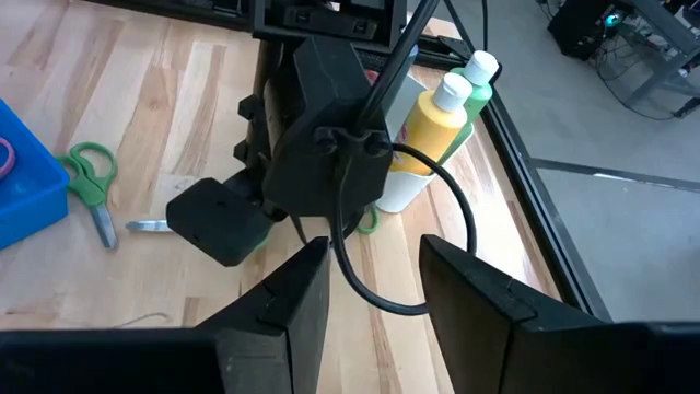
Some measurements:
my fingertips and the green bottle, less than 0.1 m apart? Write 1 for yes and 0 for no. 0
